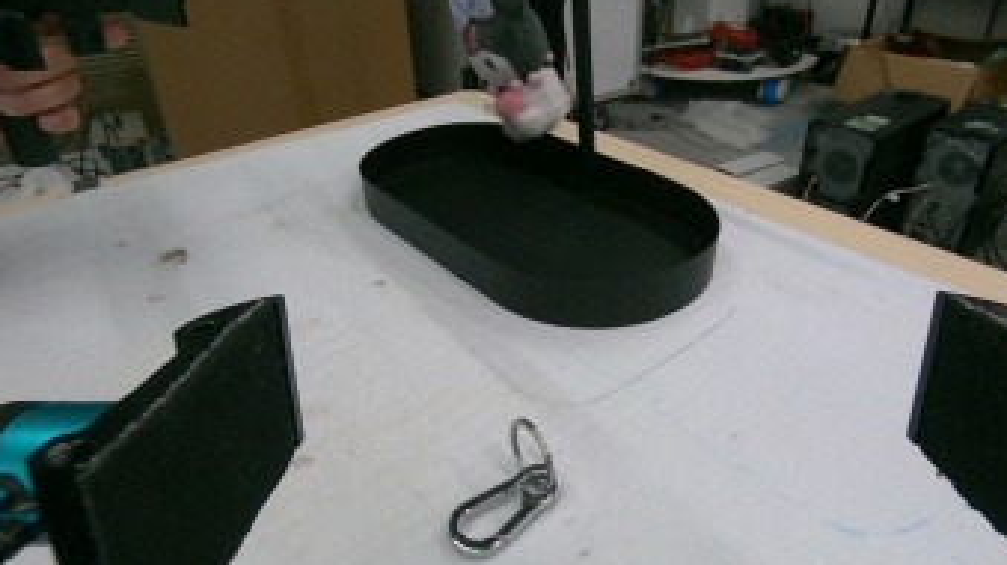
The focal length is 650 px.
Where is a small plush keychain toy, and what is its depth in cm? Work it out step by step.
Pixel: (494, 16)
Edges: (467, 48), (540, 23)
Size in the image = sqrt((540 - 467)**2 + (48 - 23)**2) = 77 px
Physical size ~ 5.9 cm
Distance = focal length * physical size / size in the image = 650 * 5.9 / 77 = 49.8 cm
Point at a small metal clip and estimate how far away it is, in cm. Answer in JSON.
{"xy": [536, 480], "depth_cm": 25.9}
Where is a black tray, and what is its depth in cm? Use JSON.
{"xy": [580, 245], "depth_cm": 42.8}
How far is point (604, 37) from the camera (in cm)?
258.0
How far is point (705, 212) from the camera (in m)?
0.41
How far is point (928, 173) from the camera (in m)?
1.53
